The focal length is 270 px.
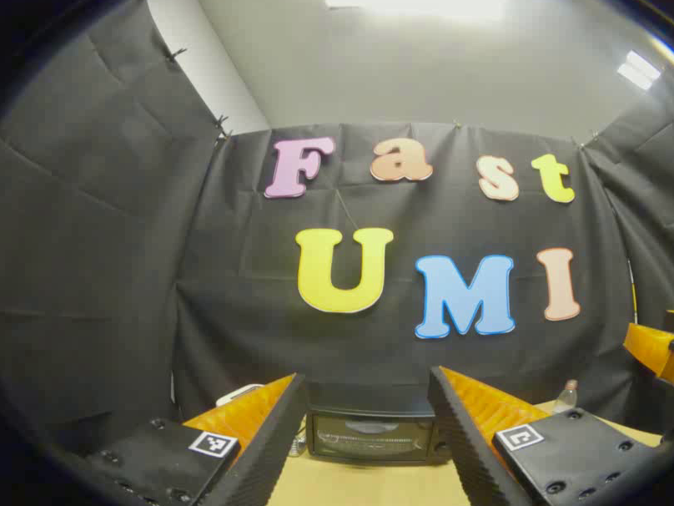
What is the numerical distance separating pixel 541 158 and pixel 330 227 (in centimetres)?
111.8

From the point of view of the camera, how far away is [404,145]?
1.124 meters

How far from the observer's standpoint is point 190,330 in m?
0.931

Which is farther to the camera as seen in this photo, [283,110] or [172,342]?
[283,110]

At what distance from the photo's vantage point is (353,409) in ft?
1.801

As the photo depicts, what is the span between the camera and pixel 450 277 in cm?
88.1

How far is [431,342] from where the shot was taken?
0.822 meters

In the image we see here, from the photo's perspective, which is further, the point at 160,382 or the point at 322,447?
the point at 160,382

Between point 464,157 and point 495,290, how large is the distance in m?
0.681

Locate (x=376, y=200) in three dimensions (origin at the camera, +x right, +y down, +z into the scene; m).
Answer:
(0.156, -0.237, 1.039)

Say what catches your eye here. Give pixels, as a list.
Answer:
- table (359, 500)

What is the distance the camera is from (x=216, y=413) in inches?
3.67

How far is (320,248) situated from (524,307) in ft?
2.656

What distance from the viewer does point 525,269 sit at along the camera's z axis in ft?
2.719

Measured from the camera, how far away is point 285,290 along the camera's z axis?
3.157ft

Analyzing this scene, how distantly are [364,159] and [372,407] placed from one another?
1.080 metres

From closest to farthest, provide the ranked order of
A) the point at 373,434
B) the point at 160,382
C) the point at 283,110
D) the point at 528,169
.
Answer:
the point at 373,434 < the point at 160,382 < the point at 528,169 < the point at 283,110

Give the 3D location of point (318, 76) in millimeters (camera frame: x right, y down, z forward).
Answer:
(-229, -1938, 2055)
